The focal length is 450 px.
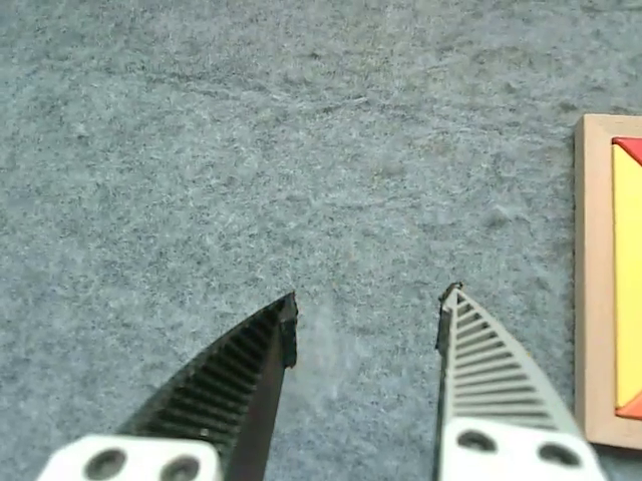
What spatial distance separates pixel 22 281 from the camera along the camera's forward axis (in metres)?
0.19

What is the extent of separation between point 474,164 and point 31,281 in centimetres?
19.0

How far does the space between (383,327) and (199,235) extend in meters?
0.08

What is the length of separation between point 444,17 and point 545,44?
0.143ft

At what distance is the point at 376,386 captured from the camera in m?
0.17

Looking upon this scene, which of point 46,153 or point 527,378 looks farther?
point 46,153

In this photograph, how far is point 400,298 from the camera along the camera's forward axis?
0.572ft

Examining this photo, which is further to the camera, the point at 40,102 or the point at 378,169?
the point at 40,102

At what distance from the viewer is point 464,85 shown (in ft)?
0.62

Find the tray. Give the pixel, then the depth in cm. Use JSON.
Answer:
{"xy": [591, 302], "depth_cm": 15.9}

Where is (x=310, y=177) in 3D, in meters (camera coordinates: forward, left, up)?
(0.188, 0.004, 0.026)

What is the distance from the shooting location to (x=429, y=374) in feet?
0.55

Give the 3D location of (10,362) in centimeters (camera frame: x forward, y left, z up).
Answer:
(18.4, 12.6, -5.0)

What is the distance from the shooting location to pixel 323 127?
192 millimetres

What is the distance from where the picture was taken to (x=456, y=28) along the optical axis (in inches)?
7.73

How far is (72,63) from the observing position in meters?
0.21

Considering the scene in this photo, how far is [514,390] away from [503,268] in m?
0.09
